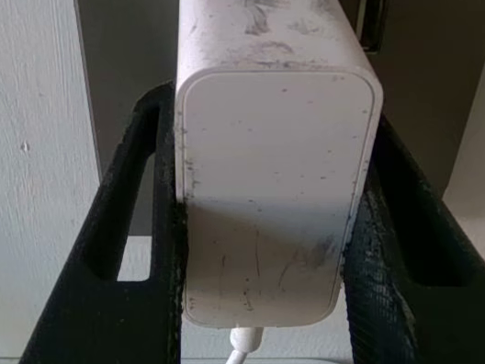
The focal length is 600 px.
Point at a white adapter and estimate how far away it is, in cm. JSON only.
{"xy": [278, 91], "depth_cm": 8.8}
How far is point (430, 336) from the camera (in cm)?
7.2
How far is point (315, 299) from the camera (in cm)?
11.3
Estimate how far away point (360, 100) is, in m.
0.09
